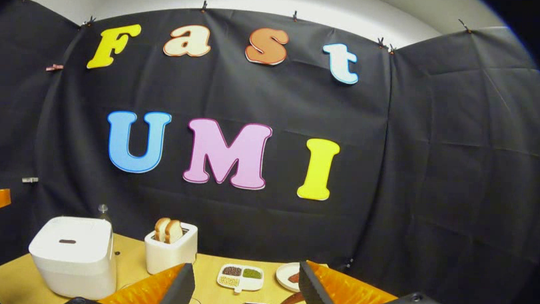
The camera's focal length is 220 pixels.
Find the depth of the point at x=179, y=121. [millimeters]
I'd estimate 868 millimeters.
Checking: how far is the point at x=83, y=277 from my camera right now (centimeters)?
It's roughly 27.4 centimeters from the lens.
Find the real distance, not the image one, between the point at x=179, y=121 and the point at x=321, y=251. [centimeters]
~95.8 centimeters
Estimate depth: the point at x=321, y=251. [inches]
Around 36.0 inches.
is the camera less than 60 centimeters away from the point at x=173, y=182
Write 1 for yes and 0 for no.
0
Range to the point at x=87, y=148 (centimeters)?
Somewhere near 75.1 centimeters.
